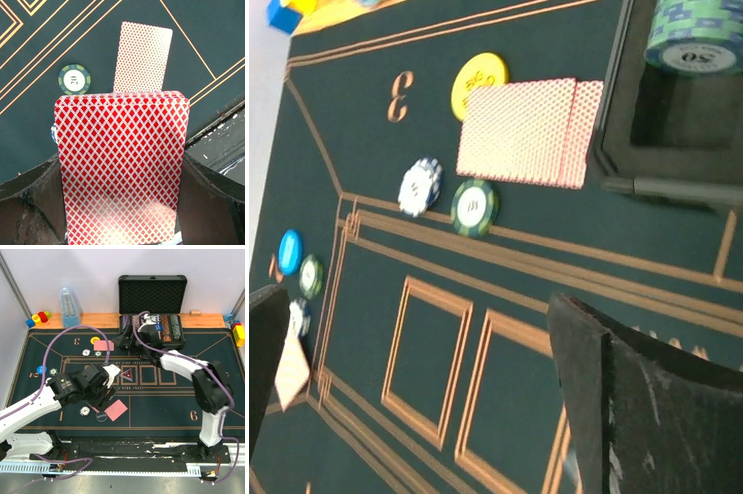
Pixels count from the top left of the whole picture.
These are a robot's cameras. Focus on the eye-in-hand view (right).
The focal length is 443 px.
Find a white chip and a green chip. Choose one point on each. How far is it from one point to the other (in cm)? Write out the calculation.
White chip: at (418, 187), depth: about 35.7 cm
Green chip: at (476, 206), depth: about 31.4 cm
Gap across the image: about 4.7 cm
Depth gap = 35.7 - 31.4 = 4.3 cm
Total distance = sqrt(gap across the image^2 + depth gap^2) = sqrt(4.7^2 + 4.3^2) = 6.4 cm
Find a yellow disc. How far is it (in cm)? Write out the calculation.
Position in the image: (480, 79)
Opposite edges: (450, 103), (502, 58)
Span in the image = sqrt((502 - 450)^2 + (103 - 58)^2) = 69 px
True span: about 5.2 cm
Depth = focal length * true span / span in the image = 443 * 5.2 / 69 = 33.4 cm
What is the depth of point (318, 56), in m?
0.53
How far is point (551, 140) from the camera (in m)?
0.28
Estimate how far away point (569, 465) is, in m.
0.25
